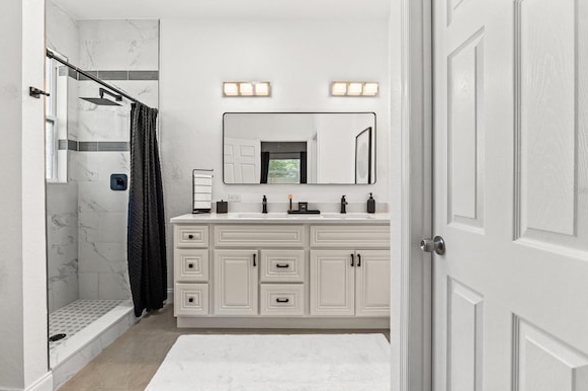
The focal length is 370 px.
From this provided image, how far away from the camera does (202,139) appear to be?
3.40 metres

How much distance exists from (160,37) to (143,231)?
1.80 m

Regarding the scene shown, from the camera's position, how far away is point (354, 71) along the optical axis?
11.2ft

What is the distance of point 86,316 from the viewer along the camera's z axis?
9.29 feet

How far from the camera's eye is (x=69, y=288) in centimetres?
315

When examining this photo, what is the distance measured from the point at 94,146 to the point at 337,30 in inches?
95.4

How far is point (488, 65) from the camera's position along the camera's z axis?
3.14ft

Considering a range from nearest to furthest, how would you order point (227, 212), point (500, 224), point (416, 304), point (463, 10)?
point (500, 224) < point (463, 10) < point (416, 304) < point (227, 212)

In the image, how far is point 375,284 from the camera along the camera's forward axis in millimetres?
2822

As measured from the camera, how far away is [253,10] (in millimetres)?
3226

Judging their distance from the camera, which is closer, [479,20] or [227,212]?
[479,20]

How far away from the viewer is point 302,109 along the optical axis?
340 centimetres

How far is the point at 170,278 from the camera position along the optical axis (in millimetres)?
3432

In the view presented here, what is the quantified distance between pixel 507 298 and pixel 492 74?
550mm

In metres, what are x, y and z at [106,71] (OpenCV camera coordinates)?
(-1.74, -1.15, 3.40)

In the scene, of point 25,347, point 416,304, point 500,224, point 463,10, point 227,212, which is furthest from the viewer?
point 227,212

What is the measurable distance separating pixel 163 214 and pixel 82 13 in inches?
77.0

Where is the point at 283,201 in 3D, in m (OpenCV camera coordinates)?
(-0.09, 0.05, 3.42)

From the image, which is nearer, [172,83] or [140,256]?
[140,256]

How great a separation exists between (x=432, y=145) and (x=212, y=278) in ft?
6.65

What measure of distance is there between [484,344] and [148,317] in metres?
2.75

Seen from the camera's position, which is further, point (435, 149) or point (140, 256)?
point (140, 256)

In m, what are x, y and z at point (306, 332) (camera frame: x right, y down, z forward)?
(0.09, 1.03, 2.79)
